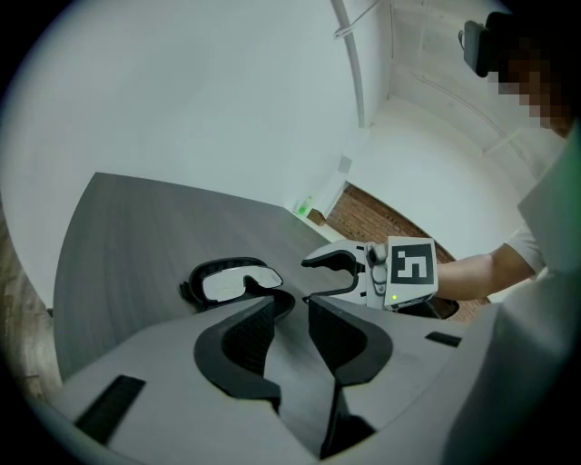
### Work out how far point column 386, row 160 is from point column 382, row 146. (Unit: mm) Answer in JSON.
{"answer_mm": 202}

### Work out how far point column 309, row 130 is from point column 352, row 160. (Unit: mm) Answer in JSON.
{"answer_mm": 925}

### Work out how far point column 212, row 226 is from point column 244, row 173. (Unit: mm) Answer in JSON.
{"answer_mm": 444}

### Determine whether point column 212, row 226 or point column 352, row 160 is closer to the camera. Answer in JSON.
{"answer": "point column 212, row 226"}

